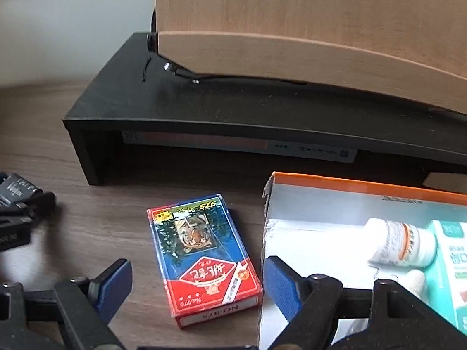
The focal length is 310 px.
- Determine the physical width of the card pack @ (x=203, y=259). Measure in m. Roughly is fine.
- 0.06 m
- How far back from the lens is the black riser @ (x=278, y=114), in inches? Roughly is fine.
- 8 in
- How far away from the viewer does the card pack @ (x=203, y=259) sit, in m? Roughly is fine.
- 0.20 m
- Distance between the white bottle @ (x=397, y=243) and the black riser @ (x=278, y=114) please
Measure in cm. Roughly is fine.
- 13 cm
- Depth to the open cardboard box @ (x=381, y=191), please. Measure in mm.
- 202 mm
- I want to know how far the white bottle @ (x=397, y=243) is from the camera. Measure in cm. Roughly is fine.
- 18 cm
